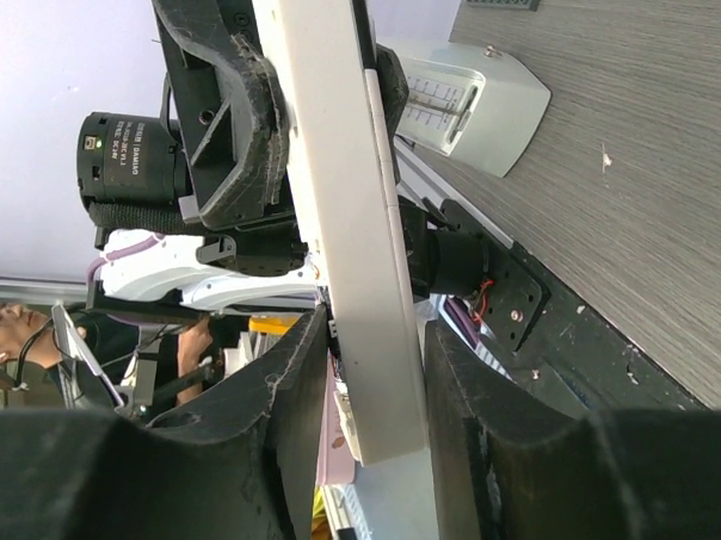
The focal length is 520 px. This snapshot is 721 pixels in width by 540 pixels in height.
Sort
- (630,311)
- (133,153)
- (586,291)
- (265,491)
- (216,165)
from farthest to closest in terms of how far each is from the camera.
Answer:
(586,291) > (630,311) > (133,153) > (216,165) > (265,491)

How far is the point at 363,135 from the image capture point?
0.120m

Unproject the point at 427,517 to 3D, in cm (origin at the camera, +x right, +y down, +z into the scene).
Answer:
(7.5, 27.3, 56.4)

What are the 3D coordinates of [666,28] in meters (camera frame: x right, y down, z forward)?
(0.211, -0.167, 0.341)

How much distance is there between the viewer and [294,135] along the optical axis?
0.122 m

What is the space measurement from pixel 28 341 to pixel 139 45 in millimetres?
457

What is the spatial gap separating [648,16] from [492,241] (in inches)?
8.71

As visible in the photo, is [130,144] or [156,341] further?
[156,341]

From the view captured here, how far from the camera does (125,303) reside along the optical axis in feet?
1.634

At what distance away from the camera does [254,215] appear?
0.187m

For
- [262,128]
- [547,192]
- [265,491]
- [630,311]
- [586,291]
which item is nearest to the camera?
[265,491]

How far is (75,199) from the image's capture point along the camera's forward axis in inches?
26.04

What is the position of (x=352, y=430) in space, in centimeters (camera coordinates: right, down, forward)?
(-0.2, 4.2, 13.6)

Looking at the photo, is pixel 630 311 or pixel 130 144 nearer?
pixel 130 144

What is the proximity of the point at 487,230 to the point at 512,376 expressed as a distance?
0.485 ft

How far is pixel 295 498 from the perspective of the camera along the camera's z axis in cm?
10.3

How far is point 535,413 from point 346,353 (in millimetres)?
59

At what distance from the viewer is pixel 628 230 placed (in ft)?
1.172

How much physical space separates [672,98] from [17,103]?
653mm

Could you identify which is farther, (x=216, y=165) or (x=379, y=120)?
(x=216, y=165)

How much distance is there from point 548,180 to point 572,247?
6.9cm

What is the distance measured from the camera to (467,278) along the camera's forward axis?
481 millimetres

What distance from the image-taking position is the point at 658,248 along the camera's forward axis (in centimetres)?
33.4
